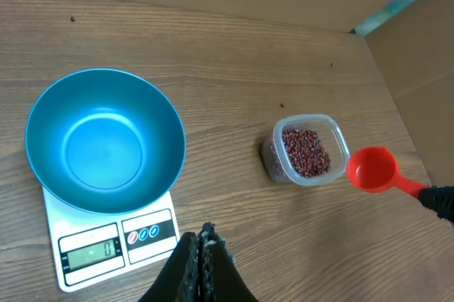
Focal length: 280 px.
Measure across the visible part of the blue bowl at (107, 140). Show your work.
Real size ≈ 16.5 cm
Opposite edges: (33, 105), (177, 177)
Size in pixels = √((177 − 33)² + (177 − 105)²) = 161 px
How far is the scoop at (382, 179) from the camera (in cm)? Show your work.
Real size ≈ 5.3 cm
Opposite edges: (370, 192), (397, 163)
Size in pixels = √((397 − 370)² + (192 − 163)²) = 40 px
Distance from the camera = focal length × real size ÷ size in pixels = 280 × 5.3 ÷ 40 = 37.1 cm
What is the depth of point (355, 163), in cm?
42.5
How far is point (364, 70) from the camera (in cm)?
78.9
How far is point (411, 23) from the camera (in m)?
0.76
